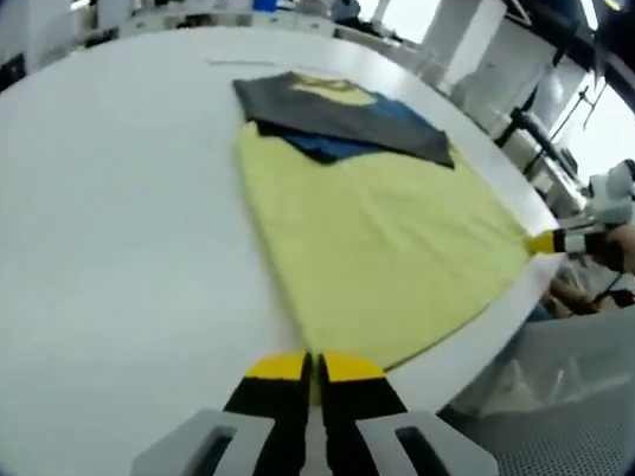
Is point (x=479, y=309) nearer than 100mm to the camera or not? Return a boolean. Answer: false
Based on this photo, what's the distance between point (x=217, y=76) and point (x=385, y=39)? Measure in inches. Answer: about 111.8in
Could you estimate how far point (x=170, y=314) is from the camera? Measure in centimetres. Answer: about 11.8cm
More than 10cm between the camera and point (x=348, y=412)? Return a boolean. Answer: false
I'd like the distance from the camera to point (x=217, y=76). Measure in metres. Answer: about 0.316m
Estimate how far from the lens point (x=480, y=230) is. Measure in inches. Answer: about 10.0in
